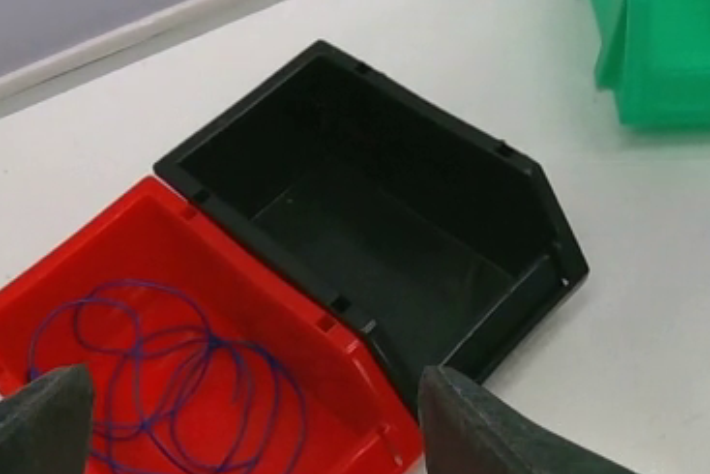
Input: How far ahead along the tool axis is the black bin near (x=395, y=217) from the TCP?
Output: 22.3 centimetres.
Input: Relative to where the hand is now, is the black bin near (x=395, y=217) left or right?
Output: Right.
